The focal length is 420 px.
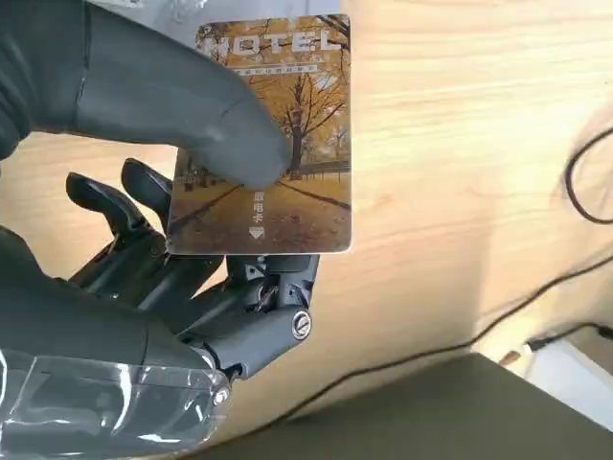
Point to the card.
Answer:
(315, 139)

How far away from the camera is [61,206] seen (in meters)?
0.243

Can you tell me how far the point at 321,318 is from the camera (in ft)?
1.242

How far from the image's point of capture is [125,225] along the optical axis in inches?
6.26

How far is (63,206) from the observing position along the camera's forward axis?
0.243m

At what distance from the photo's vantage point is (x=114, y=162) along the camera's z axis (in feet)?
0.794

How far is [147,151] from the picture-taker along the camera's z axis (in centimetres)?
24.5

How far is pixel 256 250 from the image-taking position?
121 mm

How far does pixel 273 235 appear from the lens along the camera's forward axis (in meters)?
0.121
